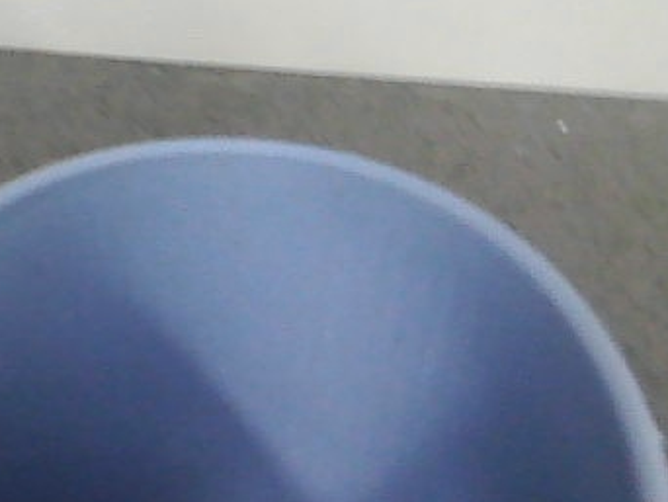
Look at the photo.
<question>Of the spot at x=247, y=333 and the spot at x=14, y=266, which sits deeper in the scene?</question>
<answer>The spot at x=247, y=333.</answer>
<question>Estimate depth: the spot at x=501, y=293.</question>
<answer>111 mm, roughly.</answer>
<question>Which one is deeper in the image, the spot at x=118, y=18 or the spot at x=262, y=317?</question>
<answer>The spot at x=118, y=18 is the more distant one.</answer>
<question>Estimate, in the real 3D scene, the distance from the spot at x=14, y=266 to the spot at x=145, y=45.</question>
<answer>roughly 298 mm</answer>
